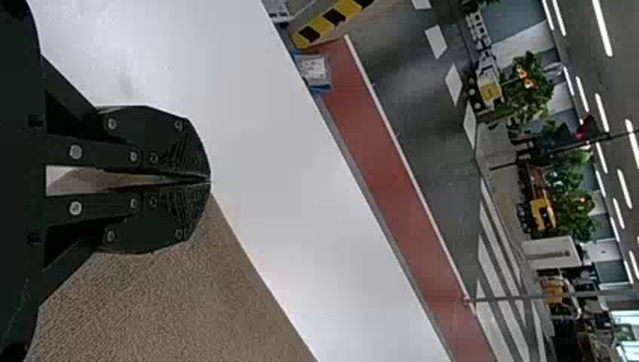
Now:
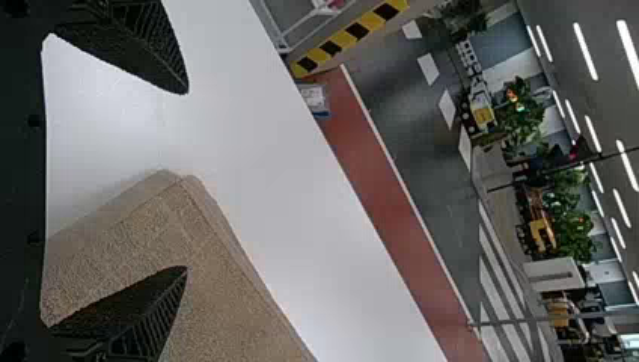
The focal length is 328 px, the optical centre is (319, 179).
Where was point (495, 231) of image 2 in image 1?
[495, 209]
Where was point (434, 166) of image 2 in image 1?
[438, 143]
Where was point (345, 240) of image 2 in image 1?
[340, 223]
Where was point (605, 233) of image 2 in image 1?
[605, 213]
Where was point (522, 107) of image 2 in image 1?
[530, 84]
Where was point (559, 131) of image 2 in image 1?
[567, 110]
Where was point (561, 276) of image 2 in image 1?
[558, 255]
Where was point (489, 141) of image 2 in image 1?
[494, 118]
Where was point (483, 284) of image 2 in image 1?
[480, 261]
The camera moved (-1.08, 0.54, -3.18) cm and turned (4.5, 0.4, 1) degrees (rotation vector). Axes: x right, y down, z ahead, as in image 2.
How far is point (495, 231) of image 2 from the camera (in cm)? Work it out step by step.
Match in image 1: (495, 209)
Lens distortion: small
Without the rotation = (495, 209) rotated by (-4.5, -0.4, -1) degrees = (495, 232)
Shift in y = 232 − 231 = 1 px, too small to triangulate
Estimated depth ≈ 615.1 cm
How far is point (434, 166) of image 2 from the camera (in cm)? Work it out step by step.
Match in image 1: (438, 143)
Lens distortion: small
Without the rotation = (438, 143) rotated by (-4.5, -0.4, -1) degrees = (434, 167)
Shift in y = 167 − 166 = 1 px, too small to triangulate
Estimated depth ≈ 443.2 cm
